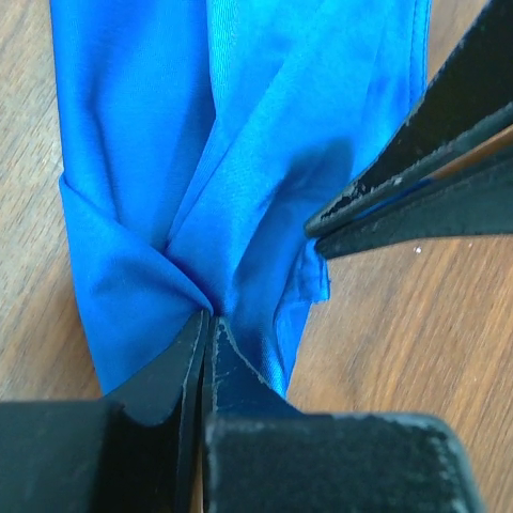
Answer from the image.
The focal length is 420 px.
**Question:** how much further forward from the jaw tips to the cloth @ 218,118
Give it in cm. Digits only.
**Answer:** 5.5

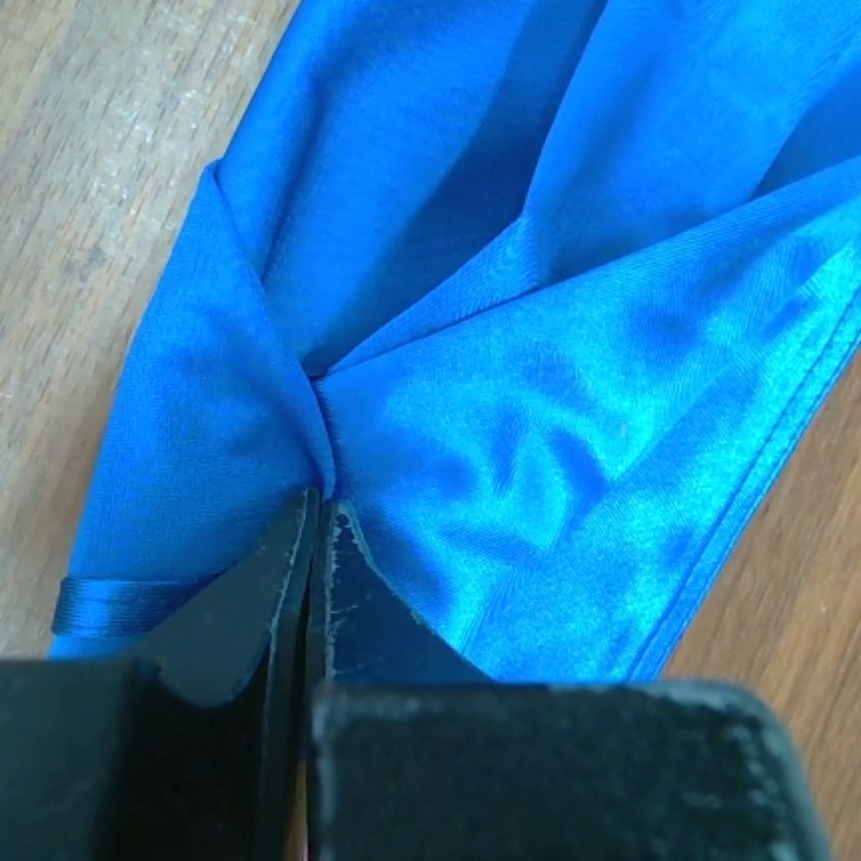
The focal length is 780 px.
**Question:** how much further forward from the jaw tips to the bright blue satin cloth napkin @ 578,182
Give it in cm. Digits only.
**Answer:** 5.6

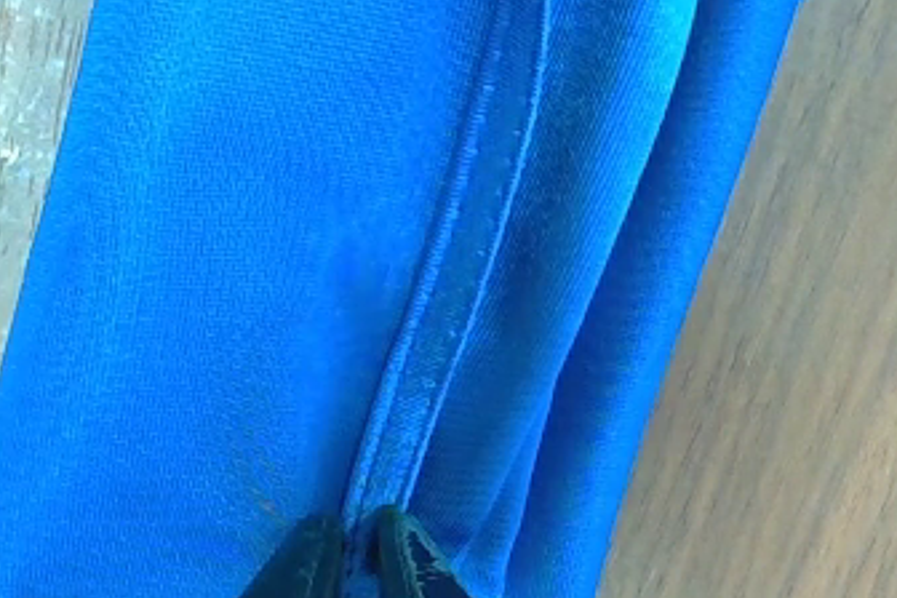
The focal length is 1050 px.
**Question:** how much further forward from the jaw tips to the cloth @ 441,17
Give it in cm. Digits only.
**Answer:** 3.5

